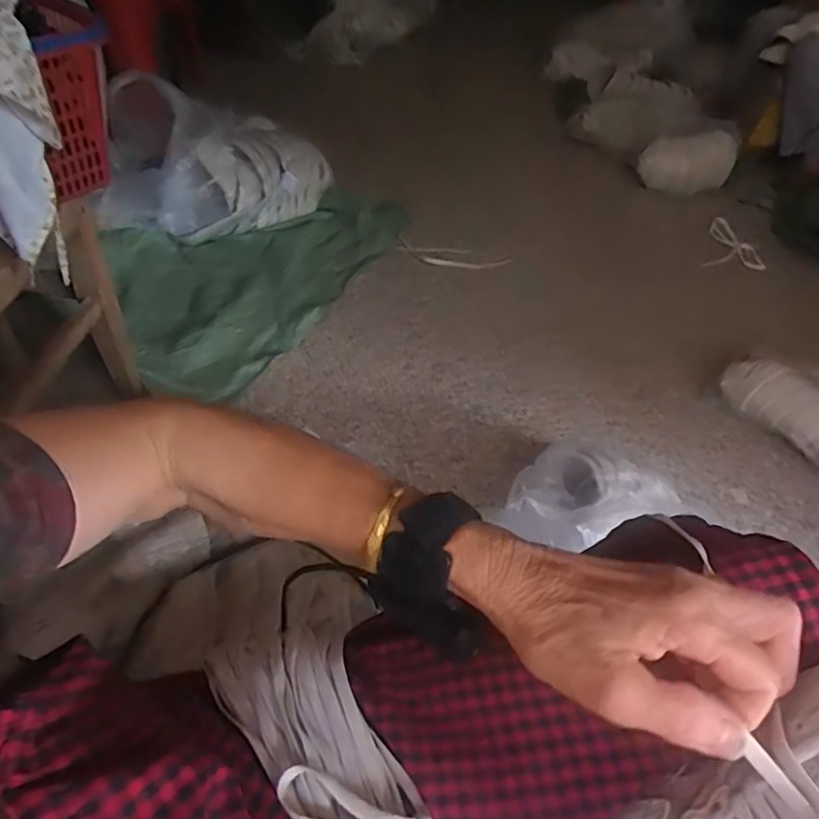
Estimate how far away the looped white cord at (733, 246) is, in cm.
164.6
